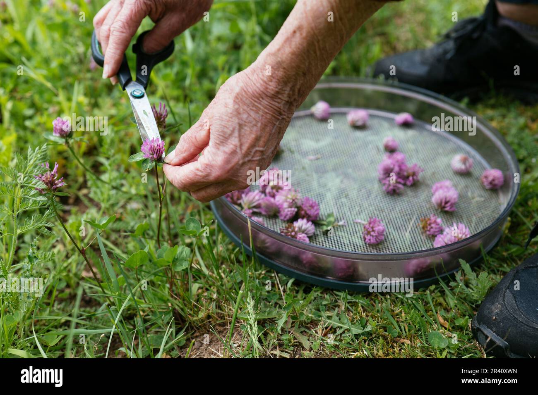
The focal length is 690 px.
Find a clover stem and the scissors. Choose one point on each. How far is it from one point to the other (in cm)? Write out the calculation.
Clover stem: pixel (75, 242), depth ~ 63.5 cm
Scissors: pixel (139, 84), depth ~ 65.1 cm
Gap in the image plane ~ 15.9 cm
Depth gap = 65.1 - 63.5 = 1.6 cm
Total distance = sqrt(gap in the image plane**2 + depth gap**2) = sqrt(15.9**2 + 1.6**2) = 16.0 cm
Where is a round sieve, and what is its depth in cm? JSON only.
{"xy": [362, 194], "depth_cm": 74.7}
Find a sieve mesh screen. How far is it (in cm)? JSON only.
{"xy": [364, 189], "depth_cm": 75.4}
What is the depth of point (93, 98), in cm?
88.8
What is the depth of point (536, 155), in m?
0.80
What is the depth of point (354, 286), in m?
0.66
